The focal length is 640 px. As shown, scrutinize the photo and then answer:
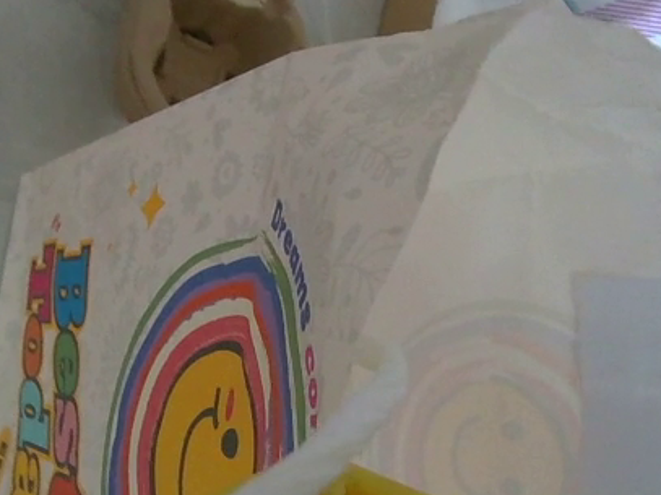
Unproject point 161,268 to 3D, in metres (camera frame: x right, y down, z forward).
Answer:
(-0.047, 0.006, 0.176)

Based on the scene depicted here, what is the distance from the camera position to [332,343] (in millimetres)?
110

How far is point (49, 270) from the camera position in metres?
0.251

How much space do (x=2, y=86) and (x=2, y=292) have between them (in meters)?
0.106

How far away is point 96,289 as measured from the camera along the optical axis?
0.209m

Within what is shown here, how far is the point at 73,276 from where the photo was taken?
0.228 metres

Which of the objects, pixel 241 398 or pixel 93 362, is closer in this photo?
pixel 241 398

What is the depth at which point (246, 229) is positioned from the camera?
0.148 m

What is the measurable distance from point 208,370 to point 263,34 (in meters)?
0.263

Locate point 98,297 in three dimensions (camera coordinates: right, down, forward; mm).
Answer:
(-76, 17, 207)

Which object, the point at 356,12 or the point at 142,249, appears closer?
the point at 142,249

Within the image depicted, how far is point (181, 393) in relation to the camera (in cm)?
15.6

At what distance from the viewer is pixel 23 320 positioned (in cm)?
26.7

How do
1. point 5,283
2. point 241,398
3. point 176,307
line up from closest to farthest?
point 241,398
point 176,307
point 5,283

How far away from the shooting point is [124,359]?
18.3 centimetres

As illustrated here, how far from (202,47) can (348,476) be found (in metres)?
0.330

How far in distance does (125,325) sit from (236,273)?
56mm

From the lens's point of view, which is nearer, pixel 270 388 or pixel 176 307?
pixel 270 388

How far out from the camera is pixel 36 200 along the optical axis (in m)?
0.283

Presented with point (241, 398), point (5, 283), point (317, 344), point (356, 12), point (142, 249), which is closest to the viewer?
point (317, 344)

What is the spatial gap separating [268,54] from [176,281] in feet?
0.767

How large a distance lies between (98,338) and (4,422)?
0.101 meters

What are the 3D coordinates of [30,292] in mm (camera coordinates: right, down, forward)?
(-128, 19, 265)
